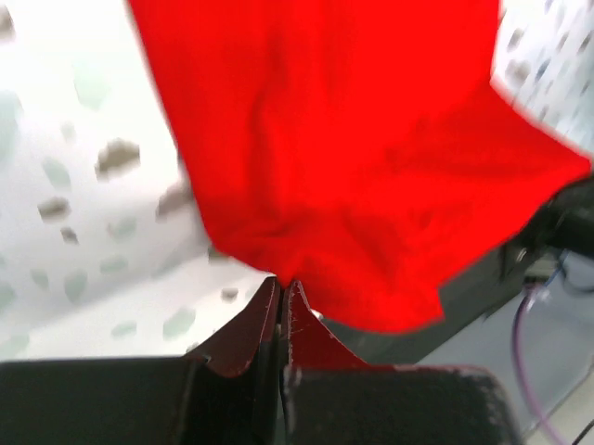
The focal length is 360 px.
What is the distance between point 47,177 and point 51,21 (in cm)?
5.4

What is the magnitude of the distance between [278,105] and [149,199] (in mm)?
73

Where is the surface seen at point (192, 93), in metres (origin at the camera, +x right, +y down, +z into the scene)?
(-0.047, -0.056, 0.152)

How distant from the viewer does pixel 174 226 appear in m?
0.171

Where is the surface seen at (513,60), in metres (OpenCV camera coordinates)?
(0.154, -0.121, 0.262)

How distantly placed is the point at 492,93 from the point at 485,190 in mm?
68

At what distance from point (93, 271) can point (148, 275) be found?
0.024 m

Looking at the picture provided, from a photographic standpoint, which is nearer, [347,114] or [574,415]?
[347,114]

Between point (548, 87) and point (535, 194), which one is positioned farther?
point (548, 87)

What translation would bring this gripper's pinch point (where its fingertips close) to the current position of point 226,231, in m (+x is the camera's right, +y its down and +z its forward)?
(-0.029, -0.022, 0.030)

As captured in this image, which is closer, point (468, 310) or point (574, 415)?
point (468, 310)

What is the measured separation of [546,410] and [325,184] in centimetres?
75.4

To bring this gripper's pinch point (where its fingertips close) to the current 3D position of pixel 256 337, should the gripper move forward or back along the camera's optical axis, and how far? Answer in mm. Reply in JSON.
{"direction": "back", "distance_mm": 63}

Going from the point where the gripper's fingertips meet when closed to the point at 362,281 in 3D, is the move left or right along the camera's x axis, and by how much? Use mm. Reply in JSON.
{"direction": "right", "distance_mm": 40}

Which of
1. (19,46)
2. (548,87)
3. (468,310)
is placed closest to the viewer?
(19,46)

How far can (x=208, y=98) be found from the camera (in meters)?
0.156

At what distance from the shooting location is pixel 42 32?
0.121 metres

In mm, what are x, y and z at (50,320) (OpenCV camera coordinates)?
(-110, 41, 156)

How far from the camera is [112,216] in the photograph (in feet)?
0.507

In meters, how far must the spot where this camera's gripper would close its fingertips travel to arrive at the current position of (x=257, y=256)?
0.038

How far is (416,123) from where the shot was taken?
223 millimetres

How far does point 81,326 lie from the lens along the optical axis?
0.539ft

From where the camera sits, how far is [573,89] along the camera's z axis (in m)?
0.322

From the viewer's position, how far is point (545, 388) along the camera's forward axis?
618 mm

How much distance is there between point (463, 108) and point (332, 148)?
0.104 m

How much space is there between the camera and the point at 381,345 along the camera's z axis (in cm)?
29.5

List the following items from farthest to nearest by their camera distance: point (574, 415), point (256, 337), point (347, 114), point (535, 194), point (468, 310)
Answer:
point (574, 415) > point (468, 310) > point (535, 194) > point (347, 114) > point (256, 337)
